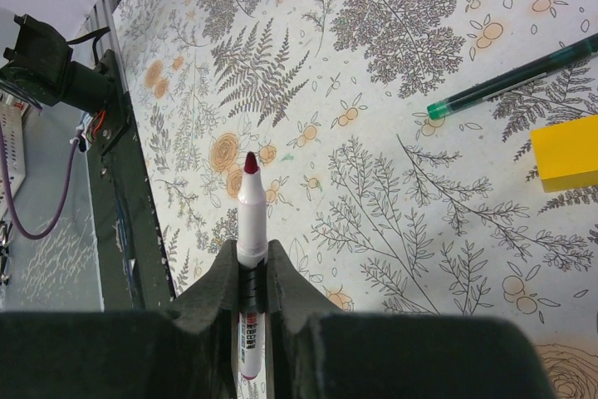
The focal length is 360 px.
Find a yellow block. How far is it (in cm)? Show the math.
Position in the image: (568, 143)
Edge pixels: (566, 122), (576, 187)
Size in the image = sqrt((576 - 566)**2 + (187 - 122)**2) = 66 px
Physical size ~ 3.1 cm
Depth = focal length * physical size / size in the image = 360 * 3.1 / 66 = 16.9 cm
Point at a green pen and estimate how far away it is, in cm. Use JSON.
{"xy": [534, 71], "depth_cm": 18.9}
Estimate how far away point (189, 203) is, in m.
0.37
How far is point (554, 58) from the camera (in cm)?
18.4
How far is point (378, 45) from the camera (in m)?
0.27
